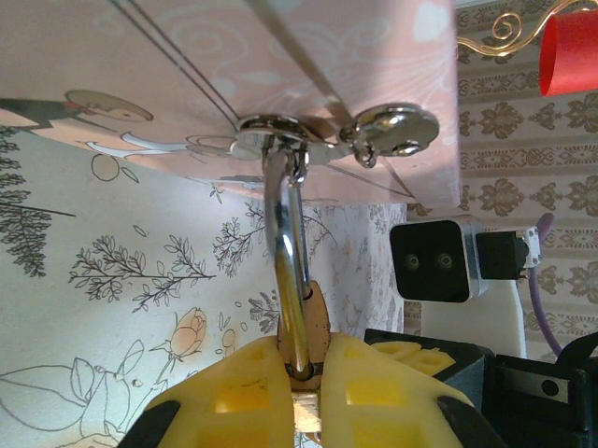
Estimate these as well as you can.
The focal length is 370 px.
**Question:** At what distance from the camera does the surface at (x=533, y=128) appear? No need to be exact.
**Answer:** Close to 63 centimeters.

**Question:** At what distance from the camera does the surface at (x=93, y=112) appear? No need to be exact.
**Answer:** Close to 7 centimeters.

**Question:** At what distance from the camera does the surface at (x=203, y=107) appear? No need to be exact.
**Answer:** Close to 7 centimeters.

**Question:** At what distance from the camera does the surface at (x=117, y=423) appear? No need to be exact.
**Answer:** Close to 10 centimeters.

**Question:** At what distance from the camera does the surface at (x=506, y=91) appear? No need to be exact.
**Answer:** Close to 65 centimeters.

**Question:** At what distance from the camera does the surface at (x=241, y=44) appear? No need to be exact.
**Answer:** Close to 5 centimeters.

